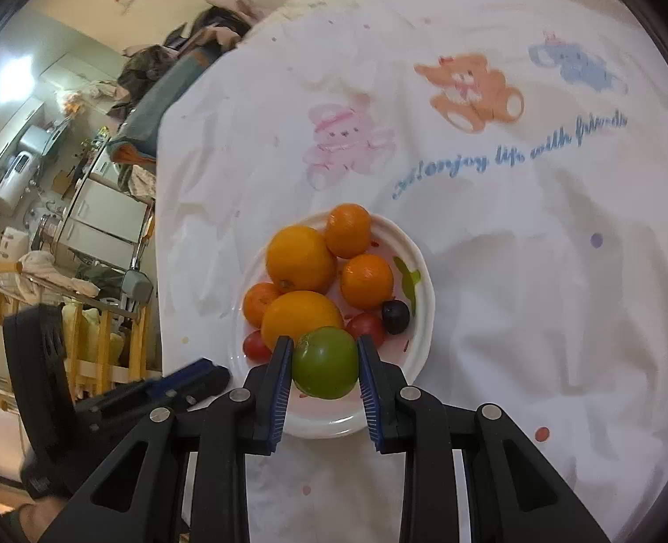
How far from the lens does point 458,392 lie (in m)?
0.15

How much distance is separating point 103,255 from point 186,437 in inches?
100.16

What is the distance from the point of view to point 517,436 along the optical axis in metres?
0.05

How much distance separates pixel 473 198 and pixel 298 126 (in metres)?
0.26

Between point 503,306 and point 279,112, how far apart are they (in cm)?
39.3

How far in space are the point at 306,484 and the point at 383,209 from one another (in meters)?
0.25

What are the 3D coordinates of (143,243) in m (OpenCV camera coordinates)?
(-1.714, -0.255, 2.006)

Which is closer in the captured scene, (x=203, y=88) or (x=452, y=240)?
(x=452, y=240)

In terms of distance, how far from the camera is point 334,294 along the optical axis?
228mm

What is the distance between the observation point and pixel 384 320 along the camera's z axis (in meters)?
0.19

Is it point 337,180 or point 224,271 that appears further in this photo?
point 224,271

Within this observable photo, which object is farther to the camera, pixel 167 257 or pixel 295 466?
pixel 167 257

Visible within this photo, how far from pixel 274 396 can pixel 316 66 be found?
0.48 metres

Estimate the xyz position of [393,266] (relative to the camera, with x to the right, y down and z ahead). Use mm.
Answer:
(46, -4, 209)

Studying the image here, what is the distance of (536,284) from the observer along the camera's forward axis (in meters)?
0.14

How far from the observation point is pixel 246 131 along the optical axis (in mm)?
391

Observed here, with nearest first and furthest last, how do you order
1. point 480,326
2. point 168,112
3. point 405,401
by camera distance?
point 405,401 → point 480,326 → point 168,112

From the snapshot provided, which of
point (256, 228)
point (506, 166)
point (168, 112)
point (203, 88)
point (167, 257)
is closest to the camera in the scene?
point (506, 166)

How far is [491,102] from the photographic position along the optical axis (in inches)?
7.72

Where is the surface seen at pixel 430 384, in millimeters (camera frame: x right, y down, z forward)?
(65, 76, 163)

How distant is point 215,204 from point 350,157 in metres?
0.21

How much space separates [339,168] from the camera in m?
0.28

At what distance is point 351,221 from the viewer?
20.1cm
